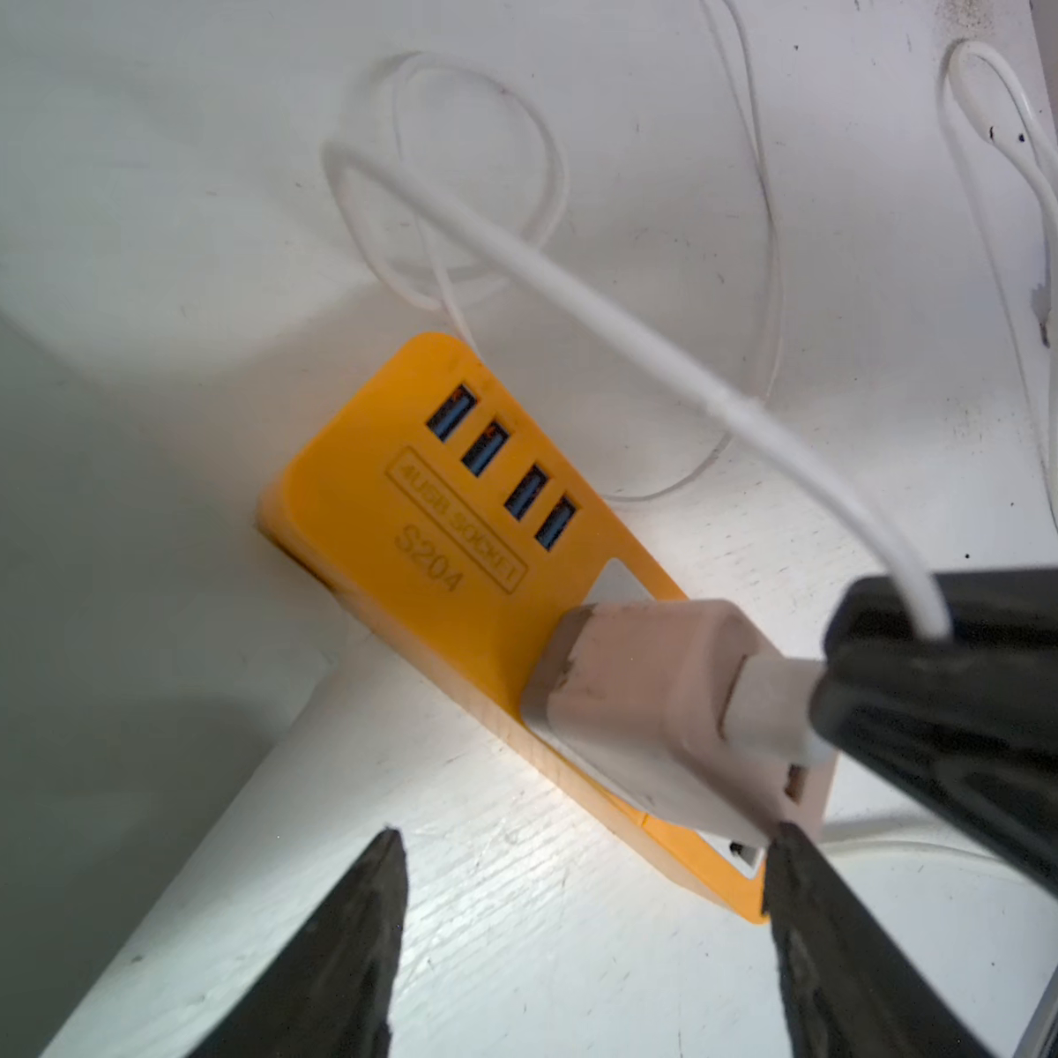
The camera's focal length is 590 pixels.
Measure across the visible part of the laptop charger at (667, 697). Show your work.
Physical size ≈ 5.4 cm
Opposite edges: (553, 638), (830, 782)
Size in the image = √((830 − 553)² + (782 − 638)²) = 312 px
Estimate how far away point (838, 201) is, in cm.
26.9
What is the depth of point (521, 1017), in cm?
14.4
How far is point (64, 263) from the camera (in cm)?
11.0
